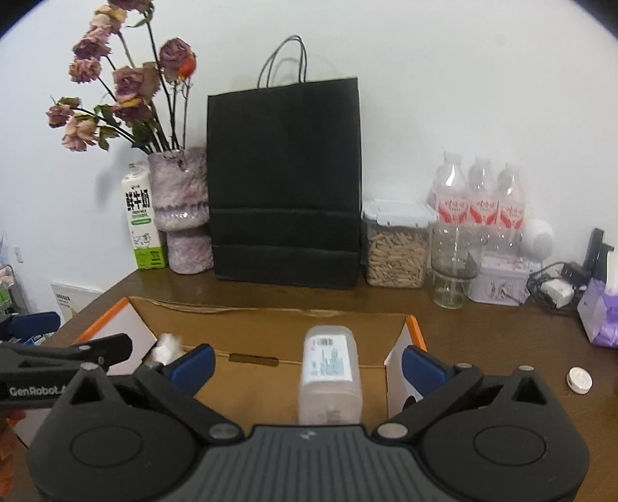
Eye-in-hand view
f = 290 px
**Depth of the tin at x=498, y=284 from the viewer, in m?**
0.388

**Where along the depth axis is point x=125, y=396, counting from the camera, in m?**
0.072

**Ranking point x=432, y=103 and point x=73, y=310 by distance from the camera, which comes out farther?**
point x=73, y=310

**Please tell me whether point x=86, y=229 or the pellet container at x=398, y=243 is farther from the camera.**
point x=86, y=229

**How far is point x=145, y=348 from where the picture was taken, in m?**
0.306

